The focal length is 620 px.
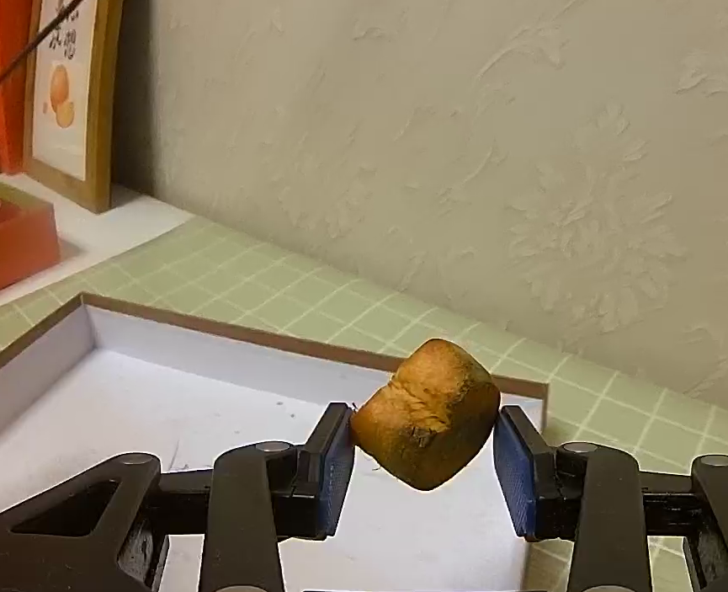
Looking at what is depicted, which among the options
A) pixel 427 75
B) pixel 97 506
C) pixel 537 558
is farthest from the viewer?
pixel 427 75

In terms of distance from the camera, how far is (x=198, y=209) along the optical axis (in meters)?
0.712

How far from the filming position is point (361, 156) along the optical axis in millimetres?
533

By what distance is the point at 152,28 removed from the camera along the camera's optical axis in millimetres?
654

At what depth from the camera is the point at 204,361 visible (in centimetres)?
41.3

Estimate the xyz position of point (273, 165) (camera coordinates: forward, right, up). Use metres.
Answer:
(0.605, -0.089, 0.127)

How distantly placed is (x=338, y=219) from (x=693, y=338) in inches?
12.79

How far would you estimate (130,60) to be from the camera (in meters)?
0.700

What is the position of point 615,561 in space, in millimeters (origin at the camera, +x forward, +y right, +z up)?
(64, 28, -31)

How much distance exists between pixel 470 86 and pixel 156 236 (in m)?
0.362

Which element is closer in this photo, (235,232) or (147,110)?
(235,232)

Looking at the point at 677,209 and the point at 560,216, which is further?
the point at 560,216

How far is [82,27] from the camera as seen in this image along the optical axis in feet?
2.131

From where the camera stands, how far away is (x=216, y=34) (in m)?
0.592

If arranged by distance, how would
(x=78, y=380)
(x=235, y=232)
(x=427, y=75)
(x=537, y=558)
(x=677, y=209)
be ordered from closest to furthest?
(x=537, y=558), (x=677, y=209), (x=78, y=380), (x=427, y=75), (x=235, y=232)

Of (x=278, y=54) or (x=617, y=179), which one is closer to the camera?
(x=617, y=179)

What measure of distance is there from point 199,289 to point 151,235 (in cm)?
14.8

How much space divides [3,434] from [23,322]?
0.136m

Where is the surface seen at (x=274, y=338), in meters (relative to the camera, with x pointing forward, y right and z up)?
(0.392, -0.056, -0.027)

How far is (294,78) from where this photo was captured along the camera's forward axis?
0.549m

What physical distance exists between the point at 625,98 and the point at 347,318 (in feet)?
0.853

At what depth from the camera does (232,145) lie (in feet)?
2.074

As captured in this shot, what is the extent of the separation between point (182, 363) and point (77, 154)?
1.360 feet
